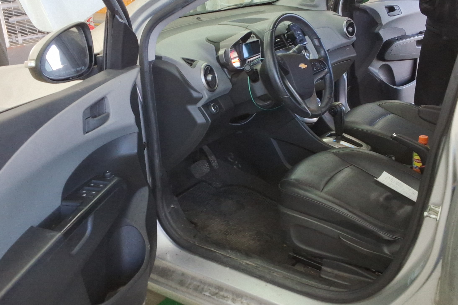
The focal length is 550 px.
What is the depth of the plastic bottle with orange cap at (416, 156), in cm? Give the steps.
Edge pixels: (425, 135), (417, 172)
Real span ≈ 14.7 cm
Span in the image = √((425 − 417)² + (172 − 135)²) = 38 px
Depth = focal length × real span / span in the image = 550 × 14.7 / 38 = 212.8 cm
